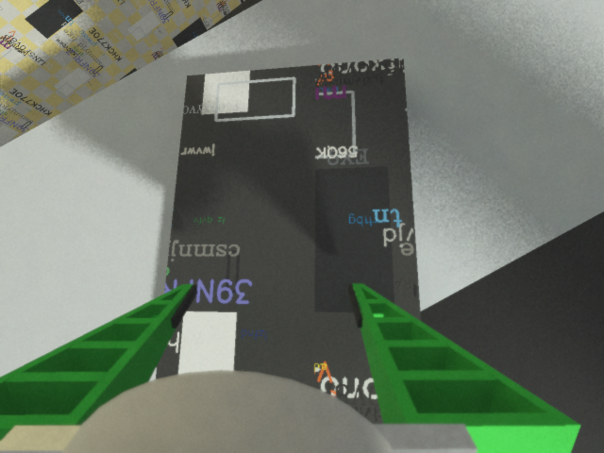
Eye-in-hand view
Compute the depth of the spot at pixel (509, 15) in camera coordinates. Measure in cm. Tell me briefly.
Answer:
The spot at pixel (509, 15) sits about 19.1 centimeters away.
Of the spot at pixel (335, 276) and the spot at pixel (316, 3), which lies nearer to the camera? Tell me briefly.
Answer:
The spot at pixel (335, 276).
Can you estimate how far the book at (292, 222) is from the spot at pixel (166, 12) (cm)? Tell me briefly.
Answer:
roughly 58.1 centimeters
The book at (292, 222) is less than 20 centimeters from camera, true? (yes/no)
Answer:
yes
